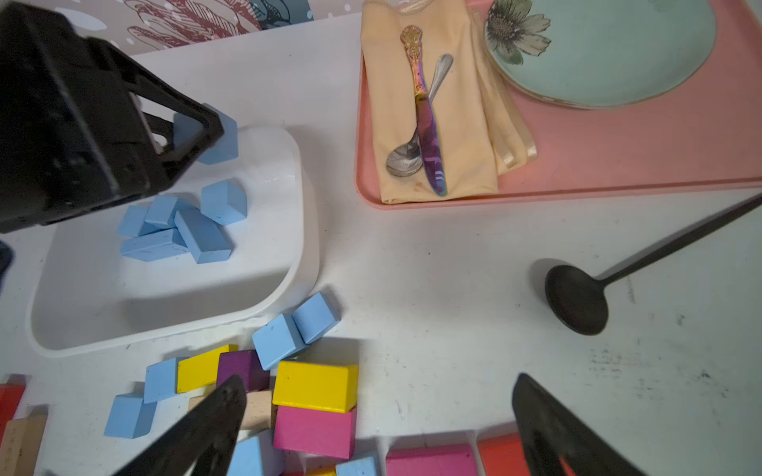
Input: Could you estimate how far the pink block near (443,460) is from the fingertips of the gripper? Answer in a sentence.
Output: It measures 5.1 in.
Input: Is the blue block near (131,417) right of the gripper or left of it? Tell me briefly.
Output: Left.
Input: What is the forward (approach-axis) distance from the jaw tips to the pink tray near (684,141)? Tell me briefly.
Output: The pink tray near (684,141): 7.2 in.
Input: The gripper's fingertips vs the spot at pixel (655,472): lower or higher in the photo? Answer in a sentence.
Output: In the photo, the gripper's fingertips appear higher than the spot at pixel (655,472).
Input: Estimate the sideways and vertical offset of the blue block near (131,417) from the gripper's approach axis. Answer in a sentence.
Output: It's 8.3 in left and 5.6 in down.
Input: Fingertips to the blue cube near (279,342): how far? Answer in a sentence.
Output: I'd put it at 5.6 in.
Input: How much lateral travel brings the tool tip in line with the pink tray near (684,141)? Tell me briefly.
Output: Close to 10.4 in right.
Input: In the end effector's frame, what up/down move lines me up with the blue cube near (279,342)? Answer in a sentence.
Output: It's 3.0 in down in the gripper's frame.
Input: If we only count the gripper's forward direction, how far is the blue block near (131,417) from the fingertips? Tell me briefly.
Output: About 2.9 in.
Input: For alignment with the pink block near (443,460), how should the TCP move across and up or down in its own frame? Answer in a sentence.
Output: Go 1.7 in right and 4.7 in down.
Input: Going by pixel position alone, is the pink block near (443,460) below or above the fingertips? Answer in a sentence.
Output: The pink block near (443,460) appears below the fingertips in the picture.
